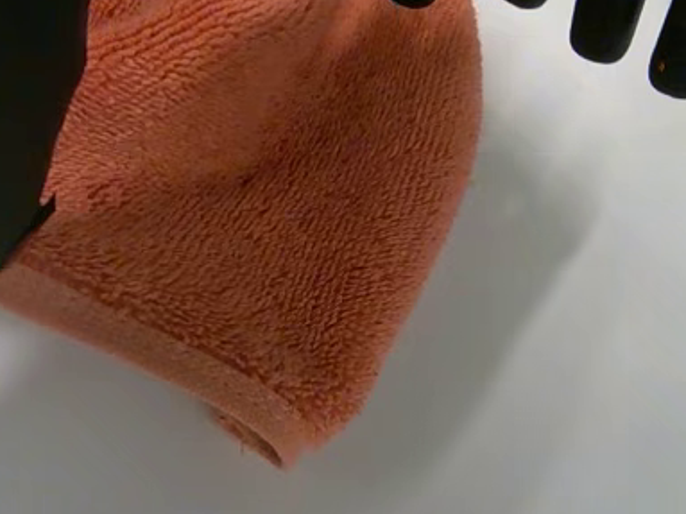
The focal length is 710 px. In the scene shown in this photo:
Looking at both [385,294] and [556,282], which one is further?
[556,282]

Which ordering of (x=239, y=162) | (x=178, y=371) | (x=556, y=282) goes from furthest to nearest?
(x=556, y=282) > (x=239, y=162) > (x=178, y=371)

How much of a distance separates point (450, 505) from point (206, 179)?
0.303 feet

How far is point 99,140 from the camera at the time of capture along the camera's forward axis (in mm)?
157

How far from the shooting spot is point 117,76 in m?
0.16

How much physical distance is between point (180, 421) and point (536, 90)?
0.16 meters

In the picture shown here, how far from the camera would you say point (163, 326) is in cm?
14.4

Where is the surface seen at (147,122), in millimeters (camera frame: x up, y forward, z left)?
(30, 158, 43)

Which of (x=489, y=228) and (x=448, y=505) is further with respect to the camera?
(x=489, y=228)

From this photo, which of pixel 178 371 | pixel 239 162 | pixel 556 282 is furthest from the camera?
pixel 556 282

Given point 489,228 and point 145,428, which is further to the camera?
point 489,228

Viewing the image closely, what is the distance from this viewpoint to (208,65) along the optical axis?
159mm

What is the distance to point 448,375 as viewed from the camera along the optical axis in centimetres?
17.4

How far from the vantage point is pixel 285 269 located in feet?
0.52

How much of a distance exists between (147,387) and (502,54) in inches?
6.45

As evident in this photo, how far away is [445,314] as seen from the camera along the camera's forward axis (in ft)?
0.60

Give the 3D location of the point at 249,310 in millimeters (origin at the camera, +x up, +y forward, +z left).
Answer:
(-11, 151, 19)

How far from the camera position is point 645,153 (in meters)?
0.24

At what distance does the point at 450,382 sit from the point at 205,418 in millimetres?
59

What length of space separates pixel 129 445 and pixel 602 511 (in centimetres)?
11.1

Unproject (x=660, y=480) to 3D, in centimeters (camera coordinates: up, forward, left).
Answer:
(-5.8, 17.9, -8.2)

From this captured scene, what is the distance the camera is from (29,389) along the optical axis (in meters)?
0.14
